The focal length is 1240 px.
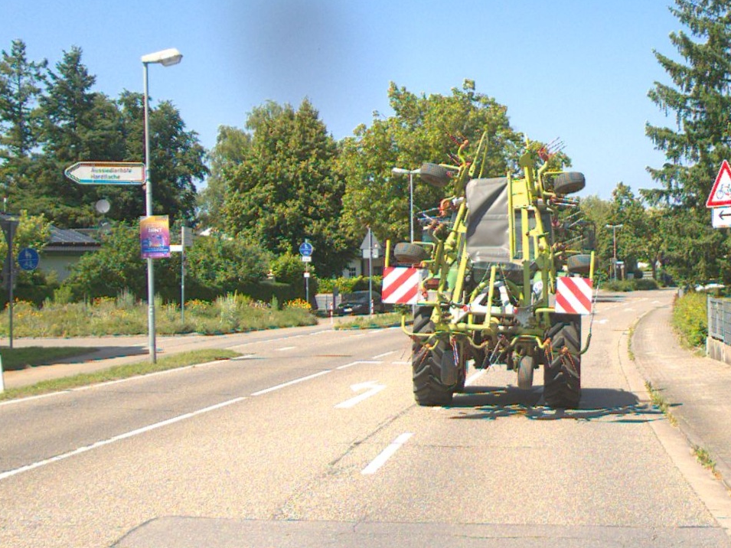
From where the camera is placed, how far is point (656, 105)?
178 ft

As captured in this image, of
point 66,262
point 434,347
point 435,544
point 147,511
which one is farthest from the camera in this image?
point 66,262

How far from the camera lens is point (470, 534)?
7.97m

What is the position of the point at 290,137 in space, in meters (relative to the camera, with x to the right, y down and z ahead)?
(-4.66, -8.15, 78.94)

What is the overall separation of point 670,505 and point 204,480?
392cm

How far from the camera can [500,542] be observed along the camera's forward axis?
7.62 meters

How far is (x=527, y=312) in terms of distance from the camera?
1485 centimetres

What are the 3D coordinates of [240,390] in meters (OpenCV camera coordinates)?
(-1.94, 1.75, 19.79)

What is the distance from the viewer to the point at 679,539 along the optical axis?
307 inches

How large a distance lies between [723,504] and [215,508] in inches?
146

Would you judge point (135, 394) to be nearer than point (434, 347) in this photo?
No

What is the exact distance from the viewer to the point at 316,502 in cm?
931

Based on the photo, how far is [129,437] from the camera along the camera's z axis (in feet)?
45.2

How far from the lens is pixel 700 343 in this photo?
30.8m

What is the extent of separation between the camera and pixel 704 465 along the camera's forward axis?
11.0 m

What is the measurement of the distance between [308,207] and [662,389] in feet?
189

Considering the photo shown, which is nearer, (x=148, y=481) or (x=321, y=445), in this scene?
(x=148, y=481)

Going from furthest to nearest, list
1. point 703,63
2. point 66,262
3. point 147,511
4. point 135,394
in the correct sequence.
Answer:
point 66,262 > point 703,63 > point 135,394 > point 147,511

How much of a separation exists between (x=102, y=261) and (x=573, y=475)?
169 ft

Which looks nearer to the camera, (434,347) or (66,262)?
(434,347)

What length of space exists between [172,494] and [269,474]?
3.69ft

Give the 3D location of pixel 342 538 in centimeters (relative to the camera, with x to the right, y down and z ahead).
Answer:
(-14, 160, 791)

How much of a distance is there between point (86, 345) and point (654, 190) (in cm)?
2600
